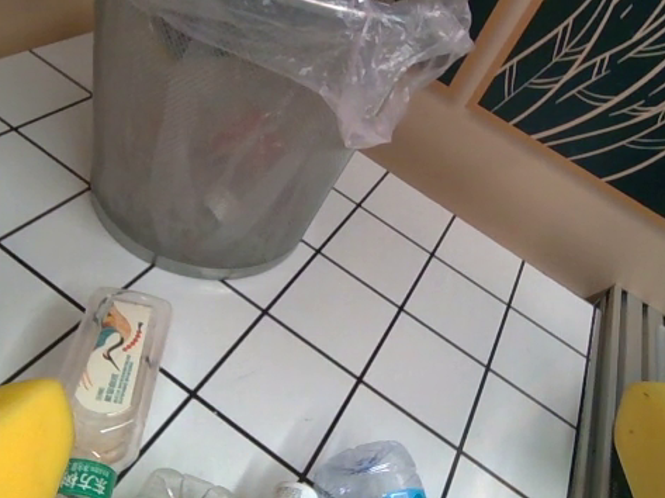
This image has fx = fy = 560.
- Sideways, where's the white-labelled bottle at x=121, y=358 compared to the fingertips (m)?
= left 0.138
- Find the depth of the white-labelled bottle at x=121, y=358. (Unit: m) Number only.
= 0.349
